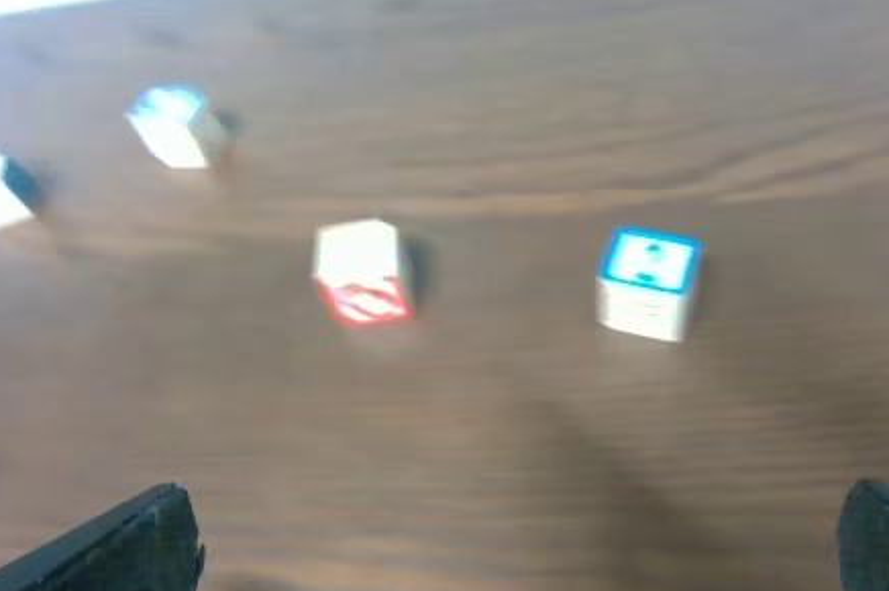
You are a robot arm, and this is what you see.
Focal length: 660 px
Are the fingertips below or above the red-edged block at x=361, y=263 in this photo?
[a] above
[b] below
[b]
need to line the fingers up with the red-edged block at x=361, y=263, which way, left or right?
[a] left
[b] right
[a]
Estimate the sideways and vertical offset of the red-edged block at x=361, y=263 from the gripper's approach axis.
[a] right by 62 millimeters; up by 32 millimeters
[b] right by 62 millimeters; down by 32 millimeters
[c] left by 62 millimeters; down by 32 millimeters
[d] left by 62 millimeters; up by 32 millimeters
[c]
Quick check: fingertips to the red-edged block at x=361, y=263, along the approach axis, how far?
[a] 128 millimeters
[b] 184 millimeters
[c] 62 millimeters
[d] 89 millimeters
[b]
